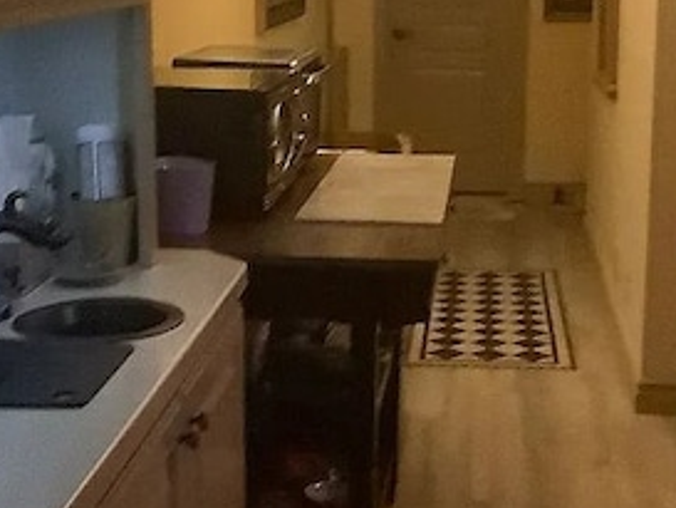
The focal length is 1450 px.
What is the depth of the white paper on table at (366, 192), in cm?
342.0
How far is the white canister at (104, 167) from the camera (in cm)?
254.3
